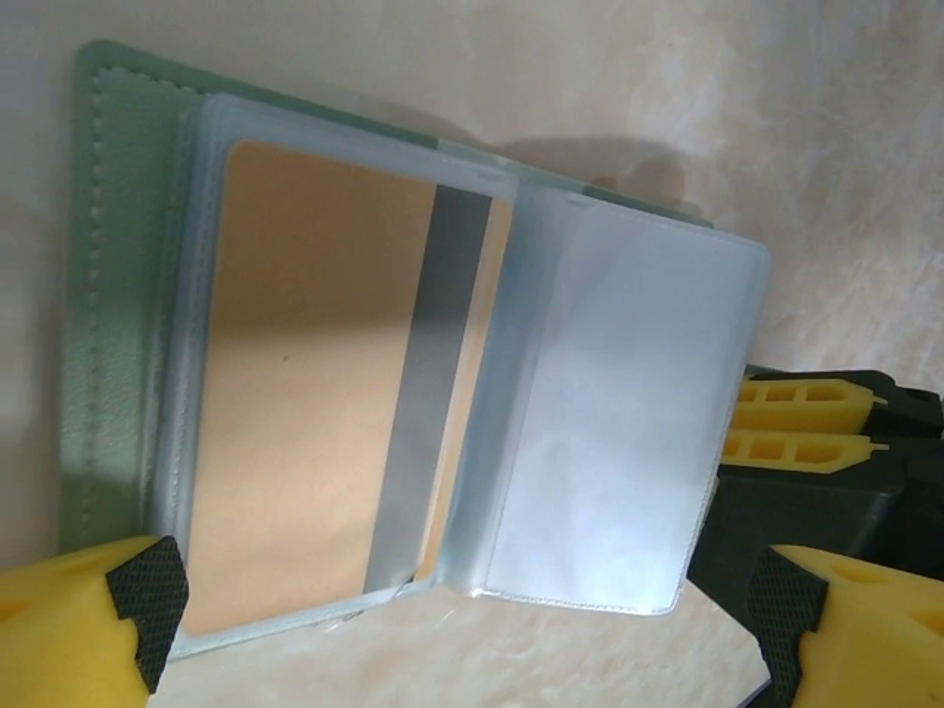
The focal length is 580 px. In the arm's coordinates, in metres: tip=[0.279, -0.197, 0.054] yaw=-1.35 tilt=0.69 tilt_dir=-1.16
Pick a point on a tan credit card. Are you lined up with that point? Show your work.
Tan credit card: pixel (311, 384)
Going straight down, the gripper lands at: (371, 491)
Gap right in the picture ≈ -0.011 m
Gap up in the picture ≈ 0.026 m
Picture right, in the arm's axes = (cos(yaw), sin(yaw)) = (cos(-1.35), sin(-1.35)) = (0.219, -0.976)
Picture up, in the arm's axes = (-sin(yaw), cos(yaw)) = (0.976, 0.219)
Move = gap right × picture right + gap up × picture up = -0.011 × (0.219, -0.976) + 0.026 × (0.976, 0.219) = (0.023, 0.016) m
Target = tip + move = (0.279, -0.197) + (0.023, 0.016) = (0.302, -0.181) m
Length of the move = √(0.023² + 0.016²) = 0.028 m
Lined up (within 0.02 m)? 0.028 ≥ 0.02, so no
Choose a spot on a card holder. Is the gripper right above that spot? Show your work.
Card holder: pixel (111, 295)
Going straight down, the gripper lands at: (371, 491)
Gap right in the picture ≈ -0.037 m
Gap up in the picture ≈ 0.043 m
Picture right, in the arm's axes = (cos(yaw), sin(yaw)) = (cos(-1.35), sin(-1.35)) = (0.219, -0.976)
Picture up, in the arm's axes = (-sin(yaw), cos(yaw)) = (0.976, 0.219)
Move = gap right × picture right + gap up × picture up = -0.037 × (0.219, -0.976) + 0.043 × (0.976, 0.219) = (0.034, 0.046) m
Target = tip + move = (0.279, -0.197) + (0.034, 0.046) = (0.313, -0.151) m
Length of the move = √(0.034² + 0.046²) = 0.057 m
Lined up (within 0.02 m)? 0.057 ≥ 0.02, so no
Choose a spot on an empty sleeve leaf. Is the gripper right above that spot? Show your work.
Empty sleeve leaf: pixel (620, 415)
Going straight down, the gripper lands at: (371, 491)
Gap right in the picture ≈ 0.056 m
Gap up in the picture ≈ 0.007 m
Picture right, in the arm's axes = (cos(yaw), sin(yaw)) = (cos(-1.35), sin(-1.35)) = (0.219, -0.976)
Picture up, in the arm's axes = (-sin(yaw), cos(yaw)) = (0.976, 0.219)
Move = gap right × picture right + gap up × picture up = 0.056 × (0.219, -0.976) + 0.007 × (0.976, 0.219) = (0.019, -0.053) m
Target = tip + move = (0.279, -0.197) + (0.019, -0.053) = (0.298, -0.250) m
Length of the move = √(0.019² + (-0.053)²) = 0.056 m
Lined up (within 0.02 m)? 0.056 ≥ 0.02, so no
